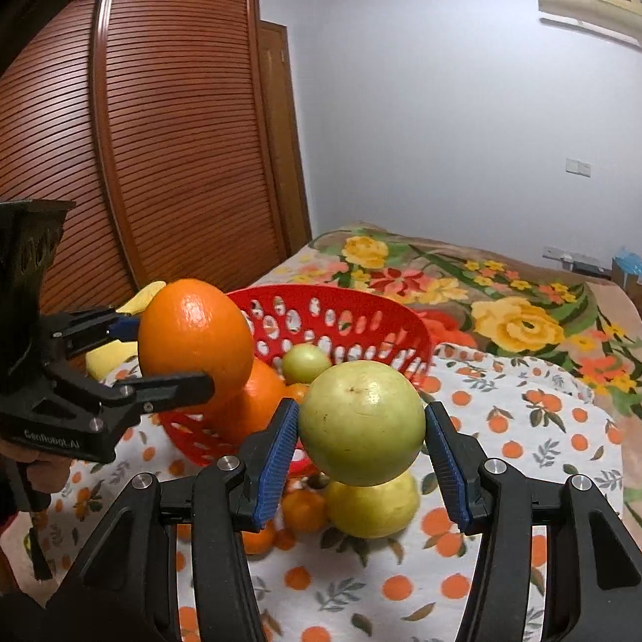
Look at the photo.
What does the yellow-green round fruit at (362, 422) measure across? roughly 4.8 centimeters
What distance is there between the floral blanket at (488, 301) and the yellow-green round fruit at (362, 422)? roughly 95.9 centimeters
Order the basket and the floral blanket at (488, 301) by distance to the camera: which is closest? the basket
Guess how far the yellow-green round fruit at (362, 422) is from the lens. roughly 10.1 centimeters
